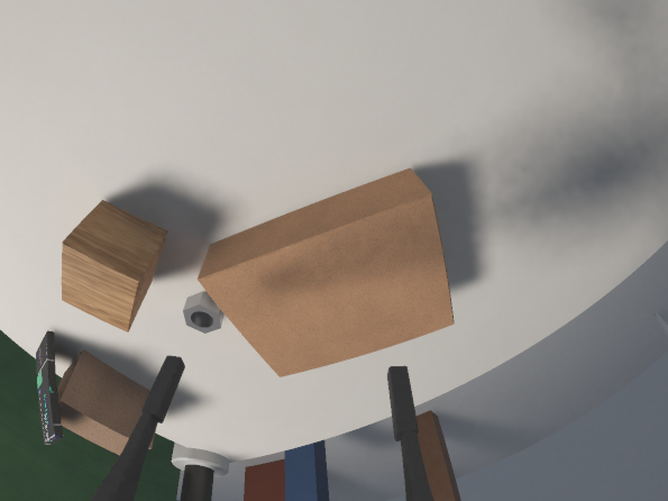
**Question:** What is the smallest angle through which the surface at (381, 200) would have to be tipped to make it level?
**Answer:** About 90 degrees.

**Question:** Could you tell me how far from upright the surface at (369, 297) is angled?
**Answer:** About 90 degrees.

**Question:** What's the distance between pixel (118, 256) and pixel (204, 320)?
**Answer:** About 9 cm.

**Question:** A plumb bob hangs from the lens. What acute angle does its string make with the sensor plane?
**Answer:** About 54 degrees.

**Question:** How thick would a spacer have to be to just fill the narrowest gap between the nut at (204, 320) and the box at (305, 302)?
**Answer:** About 2 cm.

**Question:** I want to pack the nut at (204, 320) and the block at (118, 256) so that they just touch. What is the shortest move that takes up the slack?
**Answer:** About 3 cm.

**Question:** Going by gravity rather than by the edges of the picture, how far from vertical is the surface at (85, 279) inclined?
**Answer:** About 90 degrees.

